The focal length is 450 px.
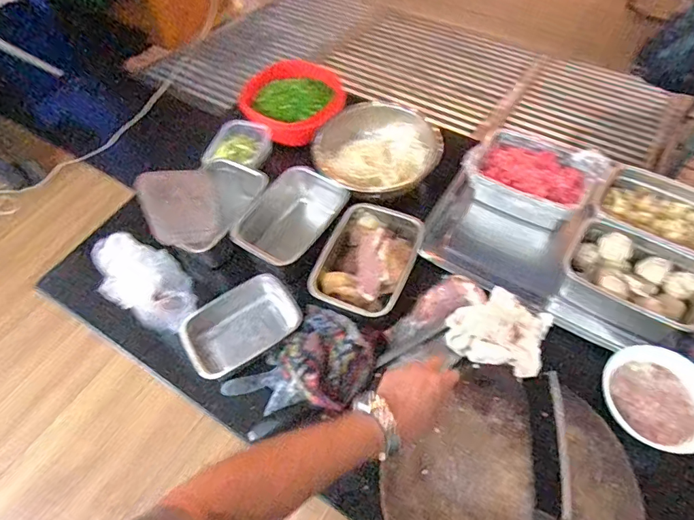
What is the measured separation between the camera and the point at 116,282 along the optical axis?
2.219 ft

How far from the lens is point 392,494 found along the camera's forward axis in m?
0.612

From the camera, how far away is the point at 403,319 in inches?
30.25

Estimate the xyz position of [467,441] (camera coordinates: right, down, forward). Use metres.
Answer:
(0.171, 0.257, 0.641)

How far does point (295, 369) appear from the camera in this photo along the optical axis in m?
0.706

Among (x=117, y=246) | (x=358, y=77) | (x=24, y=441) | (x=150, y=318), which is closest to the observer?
(x=117, y=246)

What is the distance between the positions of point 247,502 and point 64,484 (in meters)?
1.225

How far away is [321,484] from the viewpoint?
45.4cm

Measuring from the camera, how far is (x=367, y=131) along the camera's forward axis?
94.8 cm

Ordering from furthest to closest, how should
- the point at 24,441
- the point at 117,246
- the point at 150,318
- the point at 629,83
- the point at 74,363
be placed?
1. the point at 629,83
2. the point at 74,363
3. the point at 24,441
4. the point at 150,318
5. the point at 117,246

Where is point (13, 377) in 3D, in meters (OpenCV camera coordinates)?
(-1.092, 0.384, 1.481)

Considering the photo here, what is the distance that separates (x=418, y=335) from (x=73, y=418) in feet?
3.902

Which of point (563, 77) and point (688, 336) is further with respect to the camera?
point (563, 77)

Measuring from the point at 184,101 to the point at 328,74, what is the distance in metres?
1.753

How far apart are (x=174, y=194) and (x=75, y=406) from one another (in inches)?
37.47

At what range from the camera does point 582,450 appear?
61.9 cm

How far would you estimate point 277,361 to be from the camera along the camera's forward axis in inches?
29.28

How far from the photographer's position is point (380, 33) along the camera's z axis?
2.629 metres

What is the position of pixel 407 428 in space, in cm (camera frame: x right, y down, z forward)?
(7.0, 19.5, 52.4)

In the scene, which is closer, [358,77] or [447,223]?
[447,223]

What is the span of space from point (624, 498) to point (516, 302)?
30.1 cm

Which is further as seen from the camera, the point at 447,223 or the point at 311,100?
the point at 311,100

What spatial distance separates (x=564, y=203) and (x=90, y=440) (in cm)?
141.6
